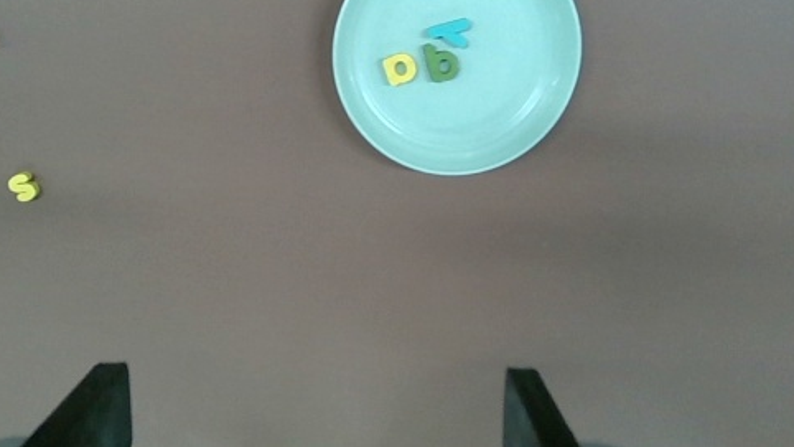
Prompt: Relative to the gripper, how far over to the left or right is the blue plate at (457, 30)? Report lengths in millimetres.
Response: That's 89 millimetres to the right.

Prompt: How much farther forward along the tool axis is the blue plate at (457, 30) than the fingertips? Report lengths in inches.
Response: 14.6 inches more.

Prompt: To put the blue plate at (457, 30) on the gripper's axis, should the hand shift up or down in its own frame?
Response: It's up.

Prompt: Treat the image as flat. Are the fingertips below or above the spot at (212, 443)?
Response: In the image, the fingertips are above the spot at (212, 443).

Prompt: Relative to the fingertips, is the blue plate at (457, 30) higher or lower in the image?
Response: In the image, the blue plate at (457, 30) appears higher than the fingertips.

